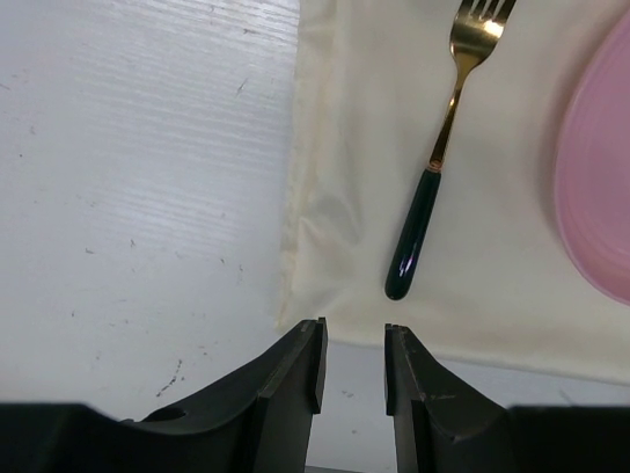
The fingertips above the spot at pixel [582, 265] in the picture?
no
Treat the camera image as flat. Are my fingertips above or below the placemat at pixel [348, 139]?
below
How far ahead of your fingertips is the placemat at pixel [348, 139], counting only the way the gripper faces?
0.127 m
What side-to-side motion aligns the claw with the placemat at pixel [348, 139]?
0.007 m to the left
